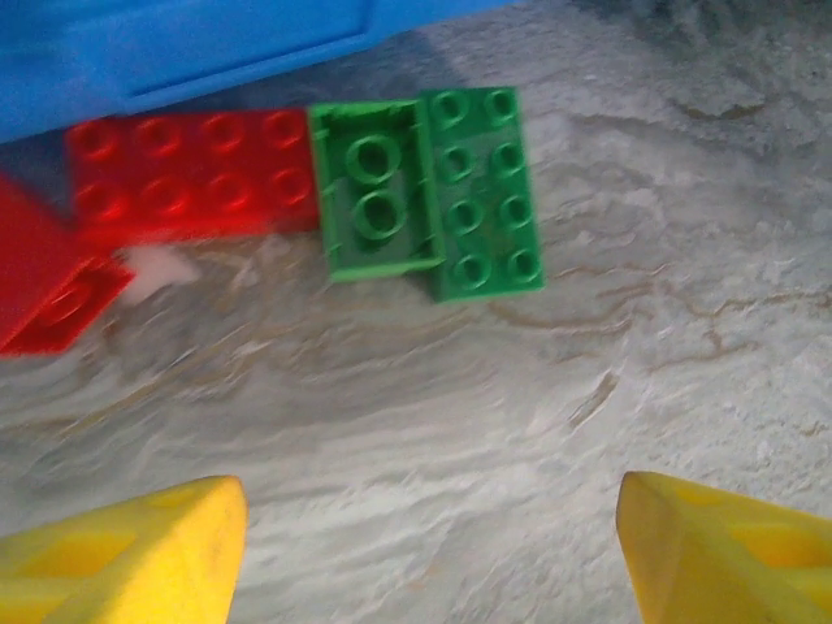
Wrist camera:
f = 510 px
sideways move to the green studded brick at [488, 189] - right by 0.017 m
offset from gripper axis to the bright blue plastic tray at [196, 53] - left by 0.056 m, then up by 0.075 m
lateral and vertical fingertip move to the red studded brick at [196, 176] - left by 0.063 m, then up by 0.046 m
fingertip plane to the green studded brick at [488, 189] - 0.084 m
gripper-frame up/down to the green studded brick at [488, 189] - up by 0.040 m
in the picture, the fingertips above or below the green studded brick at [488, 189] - below
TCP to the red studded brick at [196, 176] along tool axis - 0.069 m
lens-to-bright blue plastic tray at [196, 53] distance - 0.121 m
